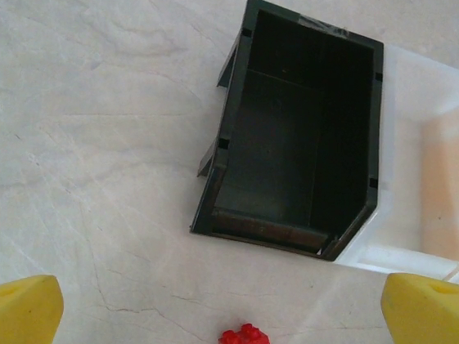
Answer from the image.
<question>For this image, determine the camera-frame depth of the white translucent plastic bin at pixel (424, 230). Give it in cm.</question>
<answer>Approx. 32 cm.</answer>
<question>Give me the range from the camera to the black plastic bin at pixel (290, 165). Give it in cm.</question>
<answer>Approx. 30 cm.</answer>
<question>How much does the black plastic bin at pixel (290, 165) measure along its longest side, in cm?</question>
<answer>Approx. 18 cm.</answer>
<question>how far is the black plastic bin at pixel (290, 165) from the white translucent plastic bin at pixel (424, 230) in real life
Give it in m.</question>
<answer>Approx. 0.15 m.</answer>
